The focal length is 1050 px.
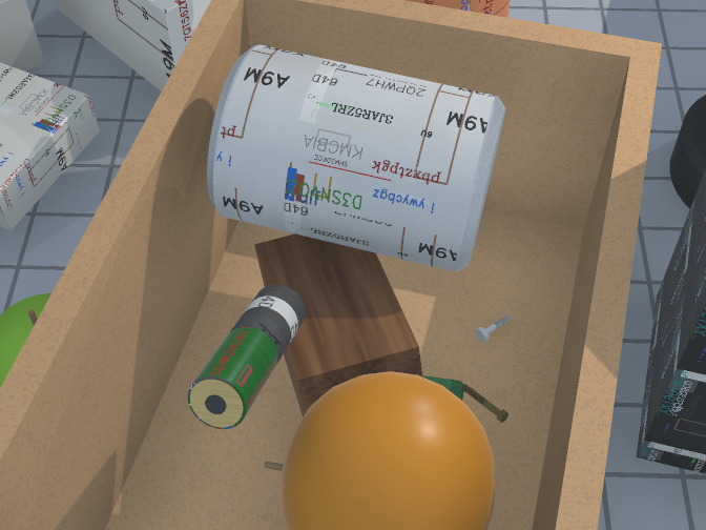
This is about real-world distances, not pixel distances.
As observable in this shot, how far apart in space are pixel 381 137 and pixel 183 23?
0.681ft

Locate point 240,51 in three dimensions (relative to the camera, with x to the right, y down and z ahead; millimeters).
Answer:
(-53, -100, 493)

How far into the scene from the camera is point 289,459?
362mm

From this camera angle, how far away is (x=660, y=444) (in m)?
0.455

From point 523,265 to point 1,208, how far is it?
26.7 cm

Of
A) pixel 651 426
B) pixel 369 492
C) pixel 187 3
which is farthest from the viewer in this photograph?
pixel 187 3

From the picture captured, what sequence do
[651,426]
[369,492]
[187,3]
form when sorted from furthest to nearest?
[187,3] → [651,426] → [369,492]

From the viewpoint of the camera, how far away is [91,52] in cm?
63.6

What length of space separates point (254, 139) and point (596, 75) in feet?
0.526

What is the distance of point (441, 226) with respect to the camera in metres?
0.407

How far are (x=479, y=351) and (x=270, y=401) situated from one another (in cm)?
10.2

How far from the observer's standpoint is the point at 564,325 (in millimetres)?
510

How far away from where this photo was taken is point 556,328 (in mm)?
509

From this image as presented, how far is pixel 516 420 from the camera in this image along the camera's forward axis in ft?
1.569

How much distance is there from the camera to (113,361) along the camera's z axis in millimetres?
417

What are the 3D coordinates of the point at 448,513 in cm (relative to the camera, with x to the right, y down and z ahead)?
(3.1, 8.1, 34.2)

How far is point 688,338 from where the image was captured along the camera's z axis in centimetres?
39.7

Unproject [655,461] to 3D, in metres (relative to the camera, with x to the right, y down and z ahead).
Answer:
(0.134, 0.087, 0.467)

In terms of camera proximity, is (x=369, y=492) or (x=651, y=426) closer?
(x=369, y=492)

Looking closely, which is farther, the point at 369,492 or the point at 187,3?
the point at 187,3

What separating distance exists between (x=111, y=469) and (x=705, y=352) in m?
0.243

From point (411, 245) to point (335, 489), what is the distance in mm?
115
